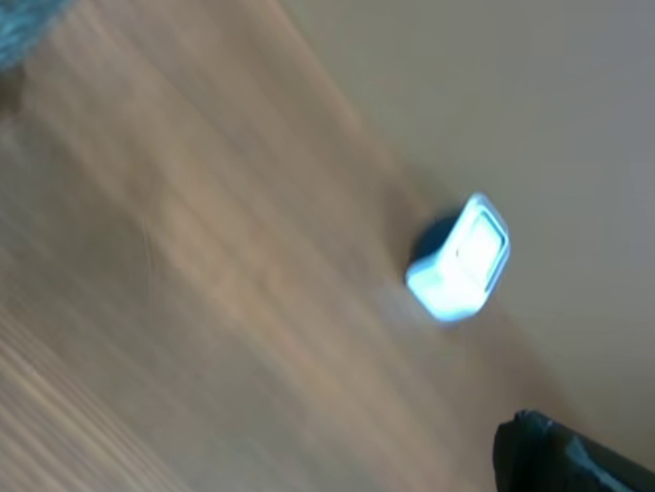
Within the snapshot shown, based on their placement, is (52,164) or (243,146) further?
(243,146)

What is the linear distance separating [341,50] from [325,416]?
0.433 meters

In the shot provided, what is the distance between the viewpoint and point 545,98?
634mm

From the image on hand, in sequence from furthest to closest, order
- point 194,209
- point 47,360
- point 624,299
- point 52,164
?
point 624,299 → point 194,209 → point 52,164 → point 47,360

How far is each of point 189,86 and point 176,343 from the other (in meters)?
0.244

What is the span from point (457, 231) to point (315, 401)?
0.911ft

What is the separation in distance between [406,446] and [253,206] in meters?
0.295

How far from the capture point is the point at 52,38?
394 millimetres

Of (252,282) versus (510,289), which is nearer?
(252,282)

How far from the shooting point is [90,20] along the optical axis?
0.428 meters

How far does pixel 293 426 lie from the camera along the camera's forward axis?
18.20 inches

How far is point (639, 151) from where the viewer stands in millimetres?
640

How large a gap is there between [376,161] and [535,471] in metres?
0.633

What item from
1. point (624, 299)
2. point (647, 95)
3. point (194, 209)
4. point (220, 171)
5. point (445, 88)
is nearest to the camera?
point (194, 209)

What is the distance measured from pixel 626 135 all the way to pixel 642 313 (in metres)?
0.272

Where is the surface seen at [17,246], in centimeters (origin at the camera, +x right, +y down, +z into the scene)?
(-20.4, 0.0, 32.7)

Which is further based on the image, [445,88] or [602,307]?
[602,307]

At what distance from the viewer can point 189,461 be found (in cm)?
37.7

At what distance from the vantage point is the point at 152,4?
1.606 feet

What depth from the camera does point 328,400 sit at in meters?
0.506

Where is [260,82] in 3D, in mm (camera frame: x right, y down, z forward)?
(-74, -176, 576)

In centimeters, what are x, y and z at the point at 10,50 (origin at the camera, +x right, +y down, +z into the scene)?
(-19.5, -12.1, 30.6)

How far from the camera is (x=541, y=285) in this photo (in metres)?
0.802
